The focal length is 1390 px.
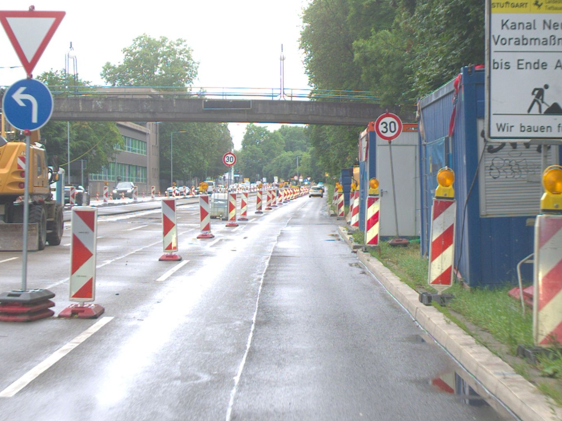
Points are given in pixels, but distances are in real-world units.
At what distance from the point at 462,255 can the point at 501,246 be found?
90cm

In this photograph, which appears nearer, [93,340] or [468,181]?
[93,340]

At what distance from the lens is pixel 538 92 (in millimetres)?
14723

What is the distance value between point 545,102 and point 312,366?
4586 mm

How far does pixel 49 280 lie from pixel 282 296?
4.27 metres

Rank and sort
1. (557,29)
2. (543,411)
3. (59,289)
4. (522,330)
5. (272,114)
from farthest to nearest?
(272,114), (59,289), (557,29), (522,330), (543,411)

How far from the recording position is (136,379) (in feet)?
36.4

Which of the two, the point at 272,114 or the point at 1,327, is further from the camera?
the point at 272,114

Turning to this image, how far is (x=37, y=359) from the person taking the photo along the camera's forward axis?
40.1 feet

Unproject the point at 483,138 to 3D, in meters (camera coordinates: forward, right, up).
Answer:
(17.15, 2.50, 0.89)

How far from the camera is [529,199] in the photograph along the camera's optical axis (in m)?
17.2

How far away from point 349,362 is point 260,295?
23.5 feet

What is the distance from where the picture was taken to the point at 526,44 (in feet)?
48.4

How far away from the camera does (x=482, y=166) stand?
17.2 metres

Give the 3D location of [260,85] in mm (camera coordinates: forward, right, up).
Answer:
(70928, -1058, 6360)

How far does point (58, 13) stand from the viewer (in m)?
15.5

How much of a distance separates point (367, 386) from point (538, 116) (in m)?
4.99

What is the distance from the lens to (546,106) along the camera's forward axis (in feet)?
48.3

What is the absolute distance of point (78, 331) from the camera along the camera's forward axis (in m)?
14.5

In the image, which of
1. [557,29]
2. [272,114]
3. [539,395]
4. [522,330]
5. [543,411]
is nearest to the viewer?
[543,411]

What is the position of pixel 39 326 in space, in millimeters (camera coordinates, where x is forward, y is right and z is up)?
(15222, -2640, -1269)

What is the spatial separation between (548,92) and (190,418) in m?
6.95

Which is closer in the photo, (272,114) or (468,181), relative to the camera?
(468,181)
